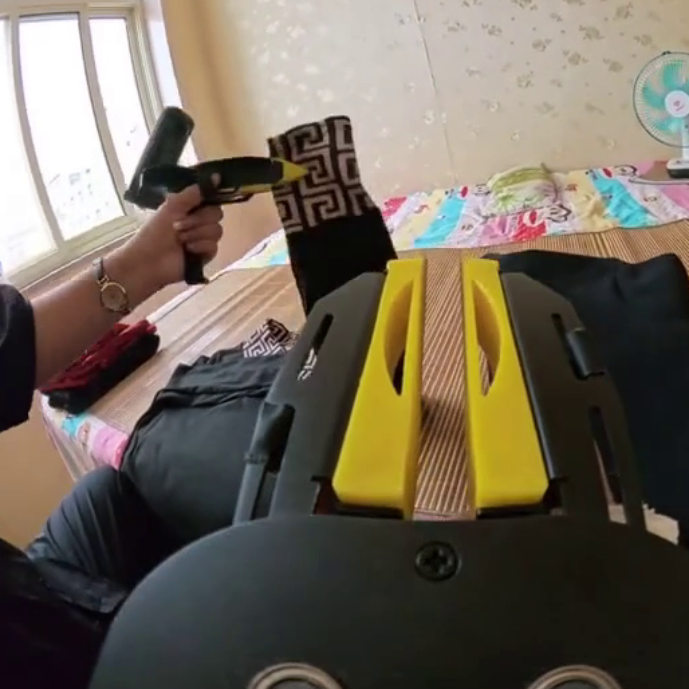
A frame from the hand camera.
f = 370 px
Depth check: is the spot at pixel [160, 337] in front of the spot at pixel [235, 338] from the camera's point of view? Yes or no?
Answer: no
how far is it the spot at pixel [633, 122] to the spot at pixel [516, 145]
Measure in cm. A rough figure will do. Just the number.
Answer: 58
please estimate depth for the spot at pixel [444, 382]
Measure in cm. A rough figure will do. Just the number.
Answer: 58
distance from camera to the spot at pixel [684, 565]? Measure in cm. A rough figure will do. Just the number.
Answer: 4
At what distance from the camera does the spot at pixel [516, 145] appear? Measure in cm. A rough figure will do. Just the number.
Answer: 144
Checking: how far is the spot at pixel [684, 565] from the spot at pixel [235, 338]? Measure in cm. A rough figure will do. Just the number.
Answer: 103
